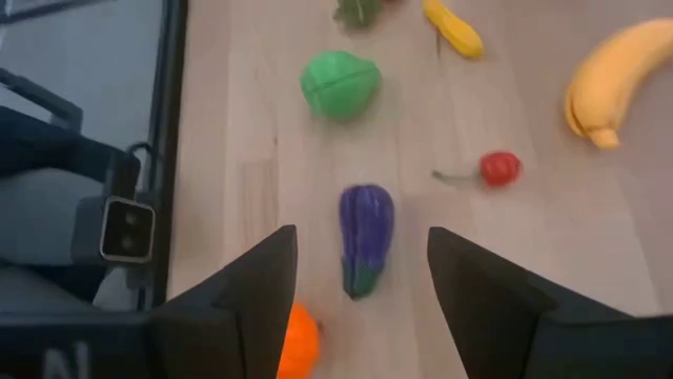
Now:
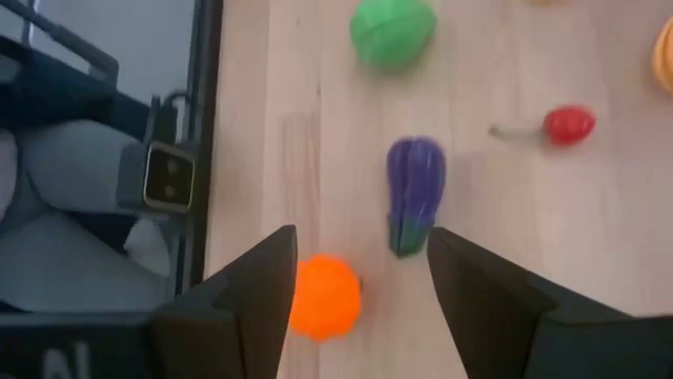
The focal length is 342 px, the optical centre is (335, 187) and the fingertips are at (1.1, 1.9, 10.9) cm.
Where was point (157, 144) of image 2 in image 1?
[114, 198]
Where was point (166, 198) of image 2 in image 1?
[124, 251]
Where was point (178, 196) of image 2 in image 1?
[136, 247]
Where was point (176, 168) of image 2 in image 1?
[134, 220]
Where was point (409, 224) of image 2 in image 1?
[361, 267]
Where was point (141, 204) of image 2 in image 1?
[98, 258]
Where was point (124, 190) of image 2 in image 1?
[80, 245]
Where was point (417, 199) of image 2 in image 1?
[369, 242]
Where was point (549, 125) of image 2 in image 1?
[483, 169]
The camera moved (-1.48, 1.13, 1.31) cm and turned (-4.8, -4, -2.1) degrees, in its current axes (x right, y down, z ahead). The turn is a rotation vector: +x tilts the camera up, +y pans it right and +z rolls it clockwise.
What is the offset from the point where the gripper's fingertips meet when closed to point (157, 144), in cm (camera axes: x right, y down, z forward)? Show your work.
Match in image 1: (114, 198)
Lens distortion: small
Without the rotation = (114, 198) rotated by (4.8, 4, 2.1) degrees = (146, 162)
Disparity in y = 162 - 144 = 18 px
Pixels from centre = 162 - 187 = -25 px
Depth = (focal length · move down - pixels from centre · move ahead) / disparity = (342 · 1.13 - (-25) · 1.31) / 18 = (386.46 - (-32.75)) / 18 = 419.21 / 18 = 23.3 cm
Right of the camera = (x - centre x) · depth / focal length = (157 - 335) · 23.3 / 342 = -12.1 cm
Down from the camera = (y - centre y) · depth / focal length = (144 - 187) · 23.3 / 342 = -2.9 cm
Offset = (right, down, depth) - fingertips = (-12.1, -2.9, 23.3) - (1.1, 1.9, 10.9) = (-13.2, -4.8, 12.4) cm
Would closing now pinch that exact spot? no
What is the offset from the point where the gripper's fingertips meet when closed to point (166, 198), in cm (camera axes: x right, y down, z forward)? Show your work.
Match in image 1: (124, 251)
Lens distortion: small
Without the rotation = (124, 251) rotated by (4.8, 4, 2.1) degrees = (156, 213)
Disparity in y = 213 - 198 = 15 px
Pixels from centre = 213 - 187 = 26 px
Depth = (focal length · move down - pixels from centre · move ahead) / disparity = (342 · 1.13 - 26 · 1.31) / 15 = (386.46 - 34.06) / 15 = 352.4 / 15 = 23.5 cm
Right of the camera = (x - centre x) · depth / focal length = (166 - 335) · 23.5 / 342 = -11.6 cm
Down from the camera = (y - centre y) · depth / focal length = (198 - 187) · 23.5 / 342 = 0.8 cm
Offset = (right, down, depth) - fingertips = (-11.6, 0.8, 23.5) - (1.1, 1.9, 10.9) = (-12.7, -1.1, 12.6) cm
Would closing now pinch that exact spot? no
